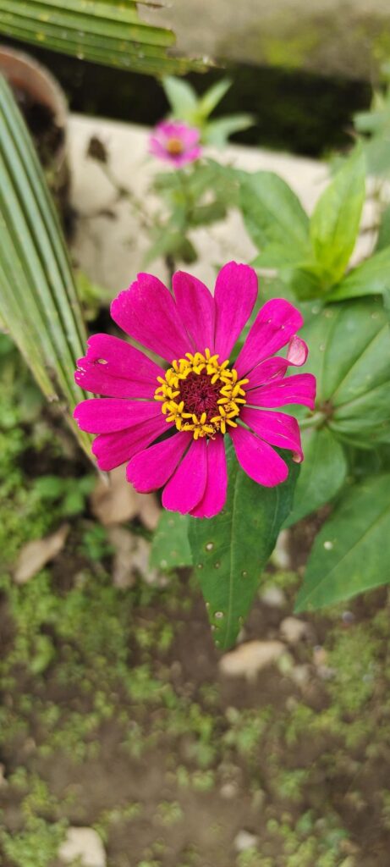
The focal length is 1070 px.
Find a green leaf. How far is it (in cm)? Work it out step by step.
Position in the image: (238, 548)
Edge pixels: (216, 645), (289, 463)
Apparent span = sqrt((289 - 216)^2 + (645 - 463)^2) = 196 px
Physical span: about 5.2 cm
Depth = focal length * physical span / apparent span = 1070 * 5.2 / 196 = 28.4 cm
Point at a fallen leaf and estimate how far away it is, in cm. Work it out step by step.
Position in the image: (122, 502)
Edge pixels: (95, 490), (158, 516)
Apparent span = sqrt((158 - 95)^2 + (516 - 490)^2) = 68 px
Physical span: about 2.9 cm
Depth = focal length * physical span / apparent span = 1070 * 2.9 / 68 = 45.6 cm
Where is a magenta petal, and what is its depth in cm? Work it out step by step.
Position in the image: (233, 304)
Edge pixels: (222, 361), (241, 265)
Apparent span = sqrt((241 - 222)^2 + (361 - 265)^2) = 98 px
Physical span: about 2.6 cm
Depth = focal length * physical span / apparent span = 1070 * 2.6 / 98 = 28.4 cm
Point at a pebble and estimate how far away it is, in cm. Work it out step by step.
Position in the image: (250, 658)
Edge pixels: (221, 670), (284, 646)
Apparent span = sqrt((284 - 221)^2 + (670 - 646)^2) = 67 px
Physical span: about 2.8 cm
Depth = focal length * physical span / apparent span = 1070 * 2.8 / 67 = 44.7 cm
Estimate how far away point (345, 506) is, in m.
0.340
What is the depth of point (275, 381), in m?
0.283
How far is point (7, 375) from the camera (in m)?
0.452
